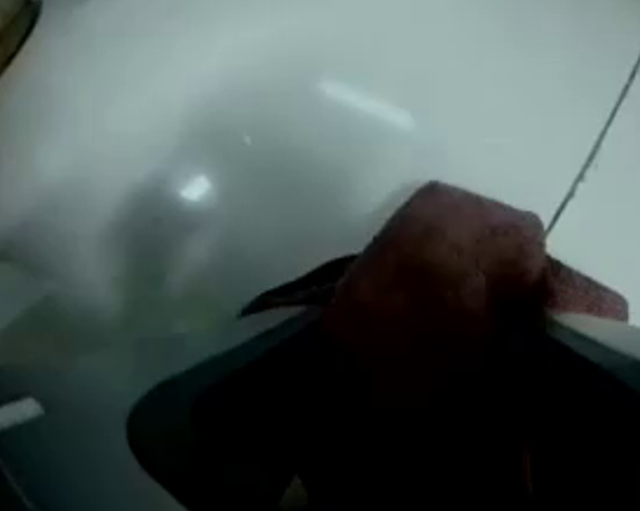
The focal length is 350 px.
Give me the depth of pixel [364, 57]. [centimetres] 16.3
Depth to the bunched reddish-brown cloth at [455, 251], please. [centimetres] 9.1
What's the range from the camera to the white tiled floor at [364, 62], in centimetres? 16.2
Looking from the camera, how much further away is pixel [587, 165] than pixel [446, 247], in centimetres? 3.4
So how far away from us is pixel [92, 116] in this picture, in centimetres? 18.8
